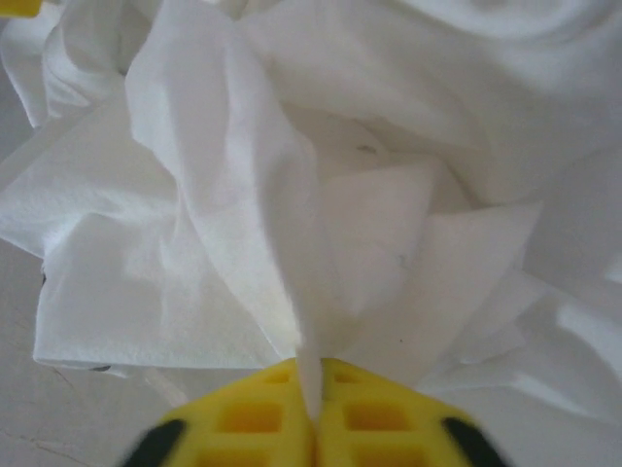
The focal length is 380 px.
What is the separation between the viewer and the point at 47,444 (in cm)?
18.3

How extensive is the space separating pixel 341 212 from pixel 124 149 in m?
0.096

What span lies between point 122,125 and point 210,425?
140 mm

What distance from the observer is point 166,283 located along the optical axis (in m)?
0.131

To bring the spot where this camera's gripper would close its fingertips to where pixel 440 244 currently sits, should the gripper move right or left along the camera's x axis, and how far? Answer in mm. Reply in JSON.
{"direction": "right", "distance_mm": 44}

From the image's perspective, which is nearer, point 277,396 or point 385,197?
point 277,396

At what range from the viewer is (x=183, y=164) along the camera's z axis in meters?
0.108

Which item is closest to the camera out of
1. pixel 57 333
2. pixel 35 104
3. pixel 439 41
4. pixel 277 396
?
pixel 277 396

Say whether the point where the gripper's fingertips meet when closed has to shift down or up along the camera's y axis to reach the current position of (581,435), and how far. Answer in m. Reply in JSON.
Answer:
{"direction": "down", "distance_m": 0.036}

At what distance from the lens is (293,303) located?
0.093 metres

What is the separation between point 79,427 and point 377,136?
0.640 feet

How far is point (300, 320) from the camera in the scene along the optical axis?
0.091m

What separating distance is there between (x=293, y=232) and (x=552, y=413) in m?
0.121

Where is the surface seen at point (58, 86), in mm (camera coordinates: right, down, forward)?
(-125, -75, 191)

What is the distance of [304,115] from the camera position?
0.553ft

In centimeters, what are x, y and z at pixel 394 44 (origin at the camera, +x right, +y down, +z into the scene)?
(3.8, -8.2, 16.3)

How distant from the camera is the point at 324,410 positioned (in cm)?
6.7

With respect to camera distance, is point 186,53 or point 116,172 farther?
point 116,172

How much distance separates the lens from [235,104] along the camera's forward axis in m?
0.105

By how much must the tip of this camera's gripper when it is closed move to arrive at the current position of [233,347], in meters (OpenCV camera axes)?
(-0.024, 0.000, 0.024)

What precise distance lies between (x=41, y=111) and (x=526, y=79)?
0.820 feet

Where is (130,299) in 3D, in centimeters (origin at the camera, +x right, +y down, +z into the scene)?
(-6.3, 2.3, 13.7)

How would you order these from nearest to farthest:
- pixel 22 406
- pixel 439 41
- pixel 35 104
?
pixel 439 41, pixel 22 406, pixel 35 104

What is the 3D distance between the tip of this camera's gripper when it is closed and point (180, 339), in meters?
0.051

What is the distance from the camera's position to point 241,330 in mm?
118

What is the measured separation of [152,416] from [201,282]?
0.302ft

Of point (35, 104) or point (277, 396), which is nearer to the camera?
point (277, 396)
